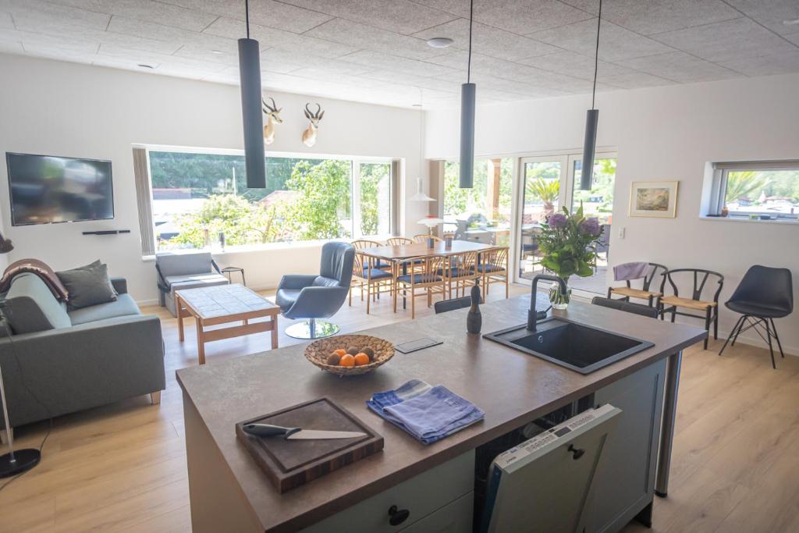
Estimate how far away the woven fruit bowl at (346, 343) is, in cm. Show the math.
Edges: (303, 354), (395, 354)
True size ~ 37.0 cm
Size in pixels = 395 - 303 = 92 px
Focal length ~ 460 px
Distance = focal length * true size / size in pixels = 460 * 37.0 / 92 = 185.0 cm
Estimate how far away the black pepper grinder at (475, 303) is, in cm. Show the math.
Edges: (476, 278), (473, 334)
True size ~ 27.4 cm
Size in pixels = sqrt((476 - 473)**2 + (334 - 278)**2) = 56 px
Distance = focal length * true size / size in pixels = 460 * 27.4 / 56 = 225.1 cm
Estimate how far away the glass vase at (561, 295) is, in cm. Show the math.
Edges: (563, 280), (563, 309)
True size ~ 16.5 cm
Size in pixels = 309 - 280 = 29 px
Distance = focal length * true size / size in pixels = 460 * 16.5 / 29 = 261.7 cm
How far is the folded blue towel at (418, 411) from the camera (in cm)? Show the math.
Edges: (366, 401), (484, 418)
True size ~ 37.7 cm
Size in pixels = sqrt((484 - 366)**2 + (418 - 401)**2) = 119 px
Distance = focal length * true size / size in pixels = 460 * 37.7 / 119 = 145.7 cm
